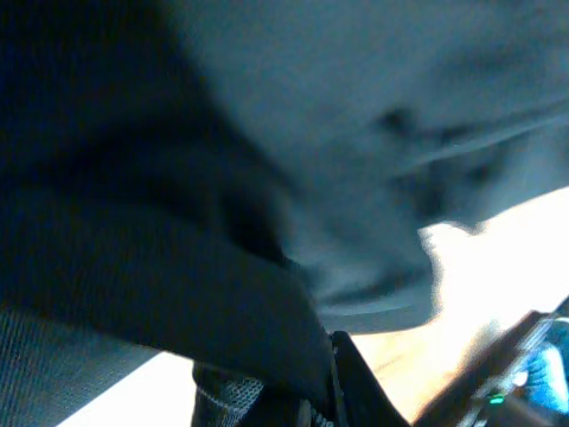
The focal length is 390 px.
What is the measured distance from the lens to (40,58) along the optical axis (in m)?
0.091

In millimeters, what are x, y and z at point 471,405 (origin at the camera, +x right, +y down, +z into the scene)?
(195, 200, 382)

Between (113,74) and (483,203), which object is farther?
(483,203)

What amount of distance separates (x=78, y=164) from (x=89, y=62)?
0.025 m

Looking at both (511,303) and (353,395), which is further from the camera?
(511,303)

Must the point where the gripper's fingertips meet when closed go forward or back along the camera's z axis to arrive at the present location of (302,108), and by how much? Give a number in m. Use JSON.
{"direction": "forward", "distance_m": 0.046}

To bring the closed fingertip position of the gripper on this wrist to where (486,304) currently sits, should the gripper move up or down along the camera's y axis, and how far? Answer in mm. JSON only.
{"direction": "down", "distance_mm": 58}

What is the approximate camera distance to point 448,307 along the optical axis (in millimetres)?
306

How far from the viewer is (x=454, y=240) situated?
262mm

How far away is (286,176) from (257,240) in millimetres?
26

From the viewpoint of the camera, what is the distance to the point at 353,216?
0.577ft

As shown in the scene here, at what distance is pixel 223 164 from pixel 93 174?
3.8 centimetres

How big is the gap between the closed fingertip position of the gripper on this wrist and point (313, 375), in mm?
23

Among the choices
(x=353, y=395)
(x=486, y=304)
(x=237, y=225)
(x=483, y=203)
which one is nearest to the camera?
(x=353, y=395)

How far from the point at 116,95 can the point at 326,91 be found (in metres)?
0.072

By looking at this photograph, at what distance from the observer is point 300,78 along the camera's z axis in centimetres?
13.5

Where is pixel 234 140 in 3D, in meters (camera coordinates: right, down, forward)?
(-0.016, -0.024, 0.129)

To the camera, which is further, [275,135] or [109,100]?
[275,135]

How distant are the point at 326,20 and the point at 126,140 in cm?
7.6

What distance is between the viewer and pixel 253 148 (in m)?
0.134

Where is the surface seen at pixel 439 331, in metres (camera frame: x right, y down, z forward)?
(0.130, 0.100, 0.312)

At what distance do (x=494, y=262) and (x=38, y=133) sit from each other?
1.172 ft

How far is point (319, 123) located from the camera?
0.482ft

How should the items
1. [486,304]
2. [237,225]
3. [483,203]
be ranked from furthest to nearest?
[486,304] → [483,203] → [237,225]

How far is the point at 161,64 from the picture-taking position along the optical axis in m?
0.107

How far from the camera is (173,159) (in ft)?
0.379

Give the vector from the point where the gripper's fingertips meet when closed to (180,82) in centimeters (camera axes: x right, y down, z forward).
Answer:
(-3.7, -7.1, 1.7)
